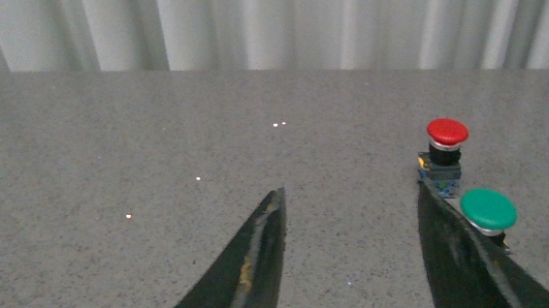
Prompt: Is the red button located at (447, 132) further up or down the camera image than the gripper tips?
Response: Up

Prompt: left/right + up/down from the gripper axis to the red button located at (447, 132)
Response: 11.9cm right and 12.3cm down

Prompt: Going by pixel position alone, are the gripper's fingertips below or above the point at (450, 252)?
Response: Above

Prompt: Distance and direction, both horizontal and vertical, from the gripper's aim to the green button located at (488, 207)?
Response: 11.8cm right and 12.4cm down

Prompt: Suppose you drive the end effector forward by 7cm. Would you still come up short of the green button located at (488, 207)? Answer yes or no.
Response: Yes

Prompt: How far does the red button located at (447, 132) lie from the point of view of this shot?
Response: 35.8cm

